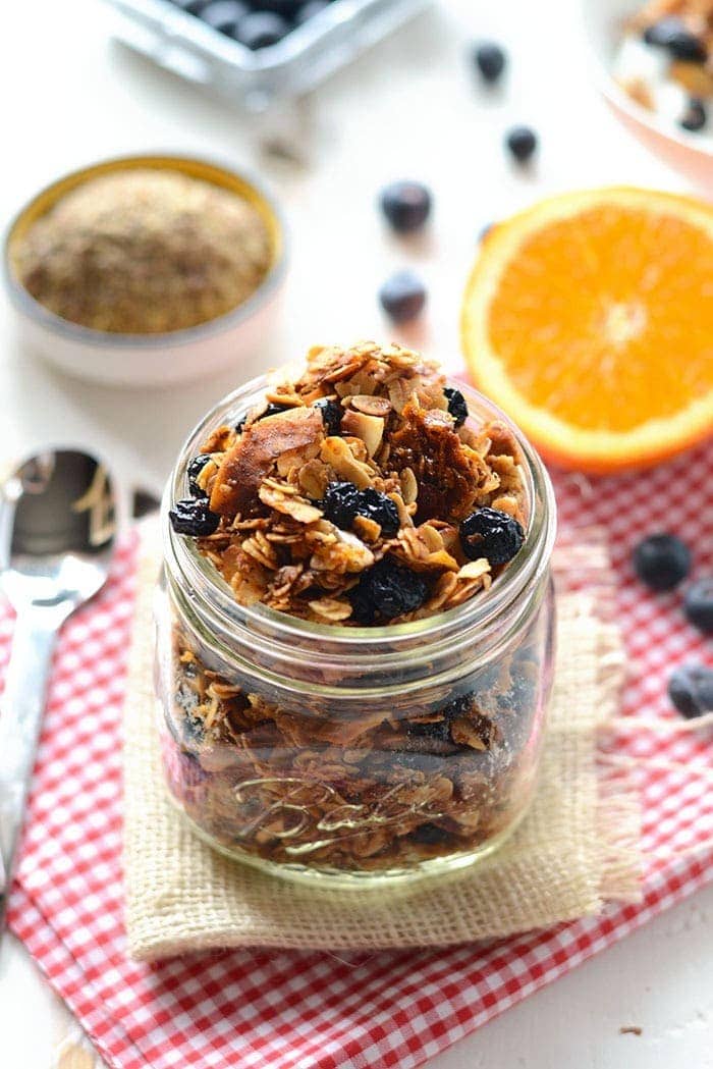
Estimate depth: the jar filled with granola. Measure in meters. Leave out the unit.
0.447

Estimate the distance that separates the spot at pixel (295, 549) and the dried blueberry near (387, 592). Measure in meters. Leave out the unit.
0.023

Estimate the distance from the camera to the dried blueberry near (387, 592). Measure in meters. Leave out the unit.
0.442

Need the closer of the glass mason jar and the spot at pixel (75, 705) to the camera.
glass mason jar

In this image, is the burlap mat over 0.83 metres away from the camera?
no

Which has the lower depth value, the spot at pixel (688, 558) or the spot at pixel (295, 549)?
spot at pixel (295, 549)

Estimate the distance from the camera to the jar rim. Measure in meters. Leave out the unit.
0.441

Distance of the spot at pixel (214, 657) from the lens in meters? Leave out the unit.
0.474

